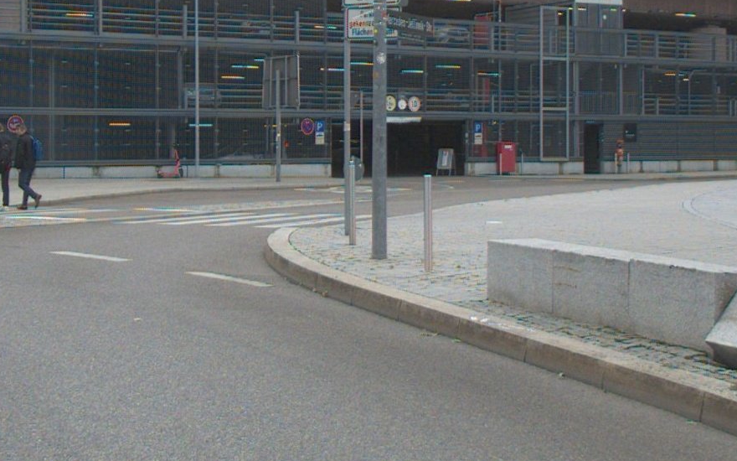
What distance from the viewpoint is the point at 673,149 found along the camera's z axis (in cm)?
6583

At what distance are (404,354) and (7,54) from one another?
1739 inches

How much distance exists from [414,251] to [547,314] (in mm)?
4864

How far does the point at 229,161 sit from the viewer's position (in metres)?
52.4

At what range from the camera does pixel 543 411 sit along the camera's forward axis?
314 inches

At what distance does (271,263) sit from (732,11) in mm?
64432

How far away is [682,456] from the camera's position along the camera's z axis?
274 inches

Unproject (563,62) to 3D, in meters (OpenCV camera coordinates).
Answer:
(9.01, -7.43, 63.08)

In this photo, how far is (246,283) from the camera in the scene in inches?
545

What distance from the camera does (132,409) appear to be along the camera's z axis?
7651 millimetres

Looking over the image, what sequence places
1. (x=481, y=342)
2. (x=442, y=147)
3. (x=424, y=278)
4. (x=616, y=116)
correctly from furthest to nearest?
(x=616, y=116)
(x=442, y=147)
(x=424, y=278)
(x=481, y=342)

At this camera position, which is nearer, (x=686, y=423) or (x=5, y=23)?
(x=686, y=423)

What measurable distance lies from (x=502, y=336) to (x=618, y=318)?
0.85 meters

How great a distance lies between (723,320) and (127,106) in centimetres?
4844

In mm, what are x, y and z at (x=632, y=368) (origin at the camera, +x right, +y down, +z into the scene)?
(1629, 805, 8595)

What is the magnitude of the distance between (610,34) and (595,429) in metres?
57.4

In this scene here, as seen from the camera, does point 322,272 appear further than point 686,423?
Yes

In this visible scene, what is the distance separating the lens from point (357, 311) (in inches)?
475

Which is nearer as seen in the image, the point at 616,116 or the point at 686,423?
the point at 686,423

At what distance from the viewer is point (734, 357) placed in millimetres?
8845

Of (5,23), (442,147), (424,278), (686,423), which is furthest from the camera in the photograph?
(442,147)

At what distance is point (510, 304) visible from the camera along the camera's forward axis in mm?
11384

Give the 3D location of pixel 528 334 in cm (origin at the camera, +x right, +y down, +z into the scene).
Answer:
(115, 70, 990)
